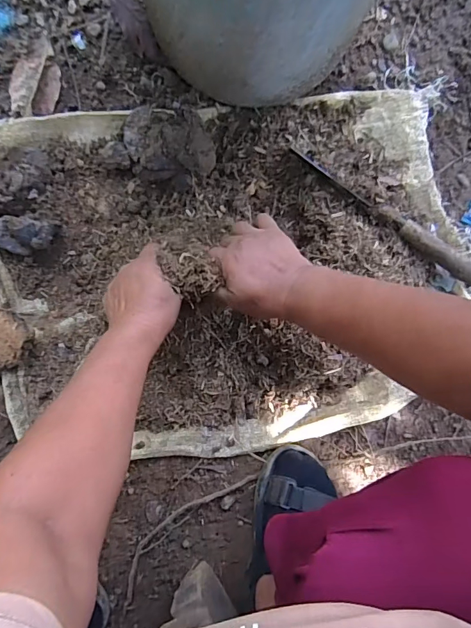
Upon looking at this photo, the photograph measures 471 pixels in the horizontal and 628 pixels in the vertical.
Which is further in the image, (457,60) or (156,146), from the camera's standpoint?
(457,60)

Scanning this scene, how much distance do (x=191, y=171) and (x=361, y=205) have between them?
0.21m

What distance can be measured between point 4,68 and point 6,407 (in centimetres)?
43.5

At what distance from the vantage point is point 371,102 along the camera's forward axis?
58.6 cm

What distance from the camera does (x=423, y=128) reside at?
1.868 ft

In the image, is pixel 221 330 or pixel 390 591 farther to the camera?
pixel 221 330

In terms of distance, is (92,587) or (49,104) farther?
(49,104)

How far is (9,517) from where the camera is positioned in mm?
229

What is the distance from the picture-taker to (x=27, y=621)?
180 mm

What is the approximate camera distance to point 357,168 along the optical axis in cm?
57.5

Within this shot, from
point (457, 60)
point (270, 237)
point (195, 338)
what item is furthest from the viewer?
point (457, 60)

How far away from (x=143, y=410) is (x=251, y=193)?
1.023ft

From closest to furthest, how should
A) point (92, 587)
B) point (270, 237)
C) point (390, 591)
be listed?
1. point (390, 591)
2. point (92, 587)
3. point (270, 237)

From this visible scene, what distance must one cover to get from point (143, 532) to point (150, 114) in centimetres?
53.2

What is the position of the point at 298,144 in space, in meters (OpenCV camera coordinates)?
(0.082, -0.216, 0.576)

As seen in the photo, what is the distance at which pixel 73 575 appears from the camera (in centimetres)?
23.4

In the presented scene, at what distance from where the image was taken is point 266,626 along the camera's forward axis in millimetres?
192

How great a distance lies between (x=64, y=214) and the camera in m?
0.56

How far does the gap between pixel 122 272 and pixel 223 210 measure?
17.6 centimetres

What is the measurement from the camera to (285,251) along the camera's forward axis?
42.7 centimetres

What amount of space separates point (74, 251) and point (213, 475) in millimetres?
346

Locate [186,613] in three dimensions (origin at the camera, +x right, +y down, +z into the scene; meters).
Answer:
(-0.056, 0.343, 0.455)

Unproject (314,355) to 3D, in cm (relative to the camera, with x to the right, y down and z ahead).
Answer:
(9.5, 5.1, 50.6)
